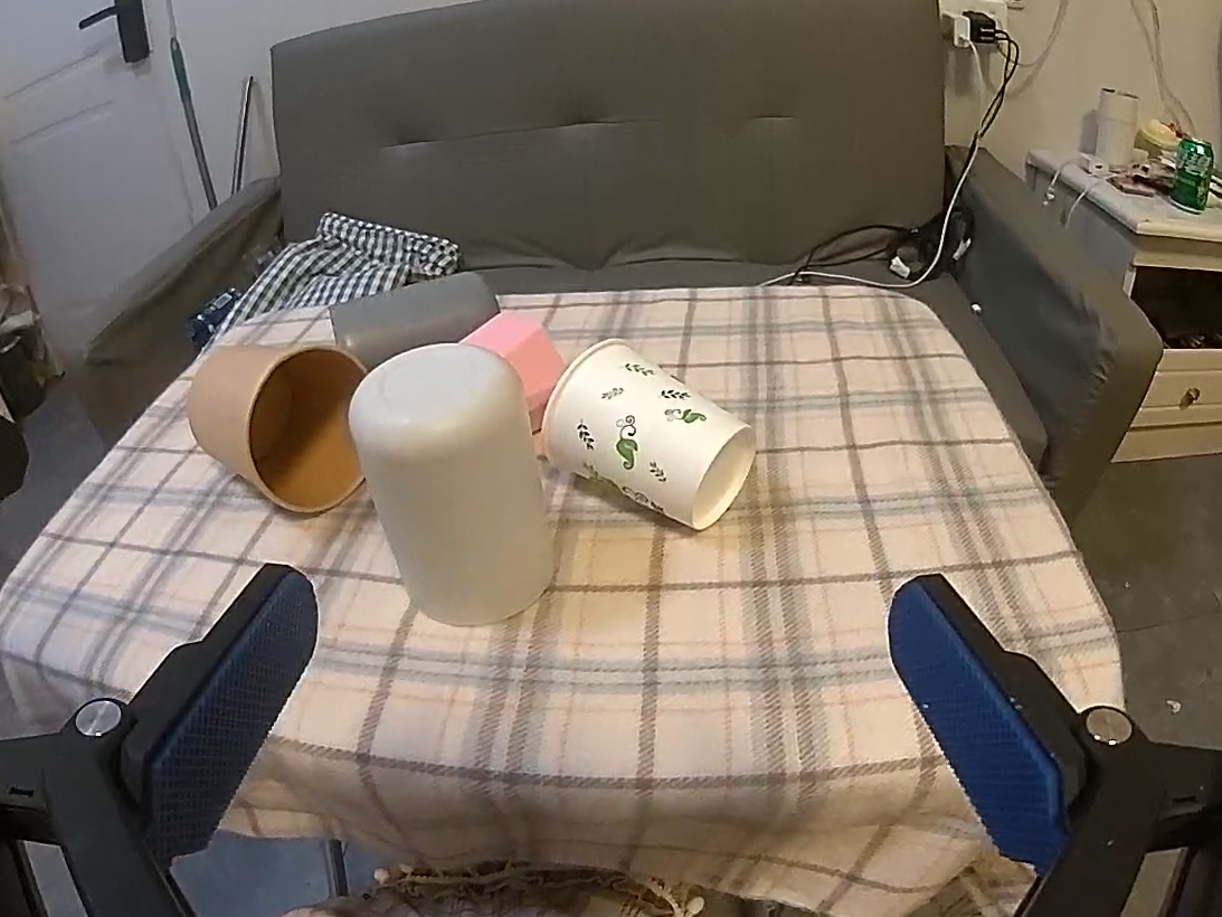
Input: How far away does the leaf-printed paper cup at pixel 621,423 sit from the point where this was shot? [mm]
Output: 303 millimetres
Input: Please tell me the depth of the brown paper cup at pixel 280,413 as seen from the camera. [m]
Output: 0.391 metres
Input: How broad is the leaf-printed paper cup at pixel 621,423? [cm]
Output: 5.5 centimetres
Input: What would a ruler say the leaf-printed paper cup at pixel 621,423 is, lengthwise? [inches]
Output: 3.9 inches
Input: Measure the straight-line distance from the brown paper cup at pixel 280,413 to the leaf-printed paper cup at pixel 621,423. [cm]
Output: 22.5 centimetres
